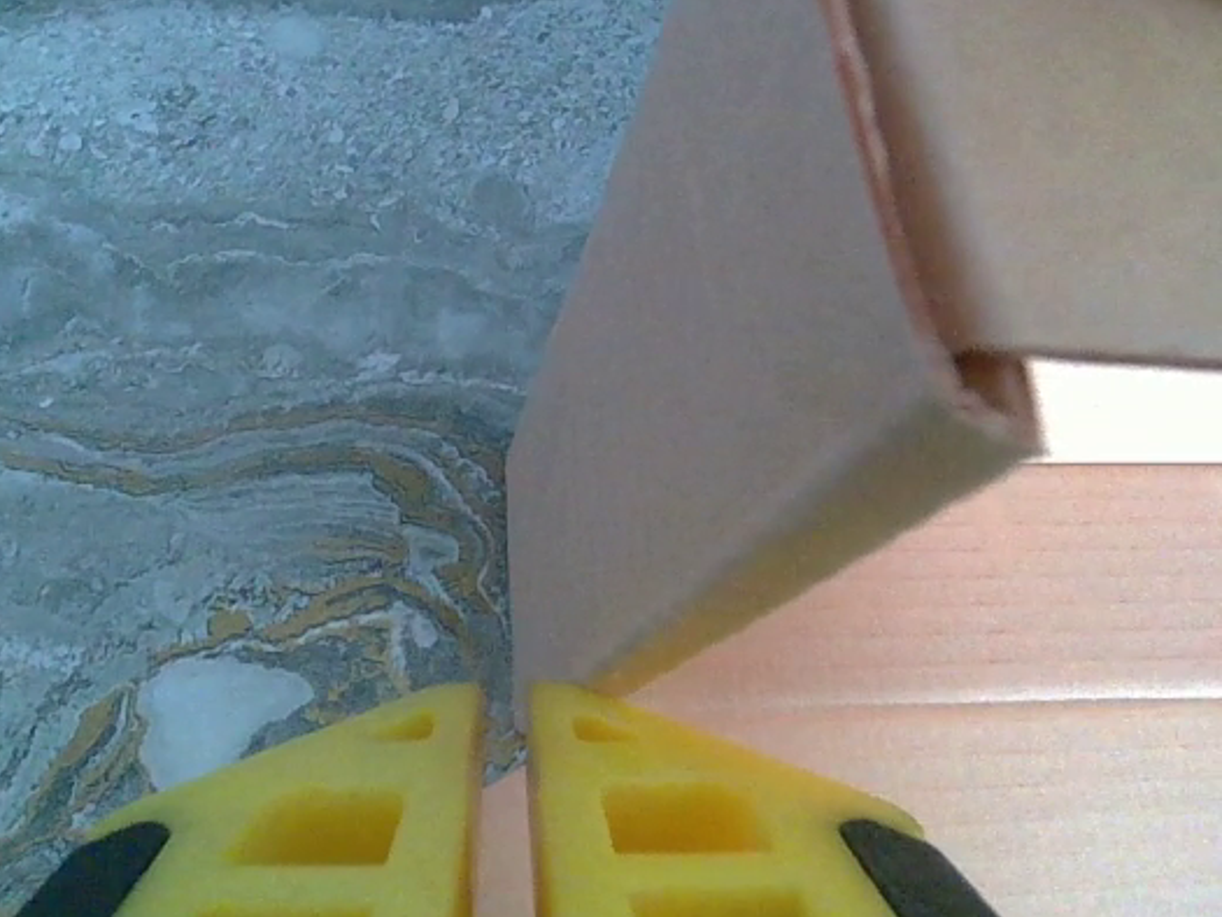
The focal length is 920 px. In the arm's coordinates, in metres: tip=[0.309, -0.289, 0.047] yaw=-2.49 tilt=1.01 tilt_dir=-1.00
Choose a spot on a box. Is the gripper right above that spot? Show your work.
Box: pixel (732, 368)
Where the gripper would land: (474, 780)
Gap right in the picture: about 0.009 m
Gap up in the picture: about 0.013 m
Picture right, in the arm's axes = (cos(yaw), sin(yaw)) = (cos(-2.49), sin(-2.49)) = (-0.795, -0.606)
Picture up, in the arm's axes = (-sin(yaw), cos(yaw)) = (0.606, -0.795)
Move = gap right * picture right + gap up * picture up = 0.009 * (-0.795, -0.606) + 0.013 * (0.606, -0.795) = (0.001, -0.016) m
New position = tip + move = (0.309, -0.289) + (0.001, -0.016) = (0.310, -0.305) m
Distance to move = sqrt(0.001^2 + (-0.016)^2) = 0.016 m
Lined up (within 0.02 m)? 0.016 < 0.02, so yes
